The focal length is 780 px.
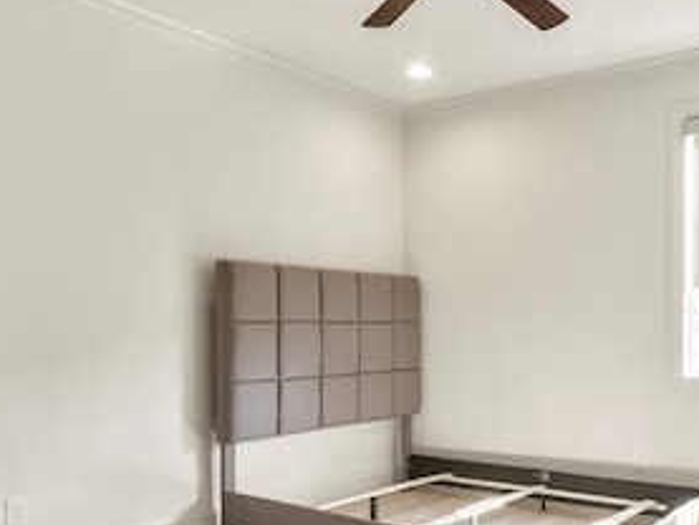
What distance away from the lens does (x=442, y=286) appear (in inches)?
205

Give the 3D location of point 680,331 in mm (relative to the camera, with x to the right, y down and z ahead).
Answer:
(1855, 388, 4137)

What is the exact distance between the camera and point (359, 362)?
4.74 meters

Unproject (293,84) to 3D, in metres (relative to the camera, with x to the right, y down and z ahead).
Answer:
(-0.30, -1.06, 4.76)

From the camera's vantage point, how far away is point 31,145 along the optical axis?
3.55 metres

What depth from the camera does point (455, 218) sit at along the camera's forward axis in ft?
17.0

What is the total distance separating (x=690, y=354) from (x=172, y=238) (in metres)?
2.87

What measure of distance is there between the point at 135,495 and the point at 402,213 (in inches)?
102

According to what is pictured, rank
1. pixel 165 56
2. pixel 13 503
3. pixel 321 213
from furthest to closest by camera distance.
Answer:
pixel 321 213
pixel 165 56
pixel 13 503

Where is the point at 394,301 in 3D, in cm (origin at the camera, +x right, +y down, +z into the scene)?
(31, 26, 504)

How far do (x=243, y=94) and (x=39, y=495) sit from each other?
2.28 meters

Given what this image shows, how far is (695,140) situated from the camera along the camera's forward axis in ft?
13.8

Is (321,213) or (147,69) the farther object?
(321,213)

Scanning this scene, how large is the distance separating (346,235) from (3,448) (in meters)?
2.34

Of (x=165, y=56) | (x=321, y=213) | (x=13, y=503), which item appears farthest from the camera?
(x=321, y=213)

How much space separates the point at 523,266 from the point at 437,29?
63.2 inches

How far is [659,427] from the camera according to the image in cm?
418

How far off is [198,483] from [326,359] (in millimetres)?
961

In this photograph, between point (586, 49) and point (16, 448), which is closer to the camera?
point (16, 448)

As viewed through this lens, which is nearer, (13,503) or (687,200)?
(13,503)

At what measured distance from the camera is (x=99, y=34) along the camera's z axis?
12.5 feet

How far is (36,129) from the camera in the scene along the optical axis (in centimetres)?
357

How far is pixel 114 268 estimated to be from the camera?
3823 millimetres
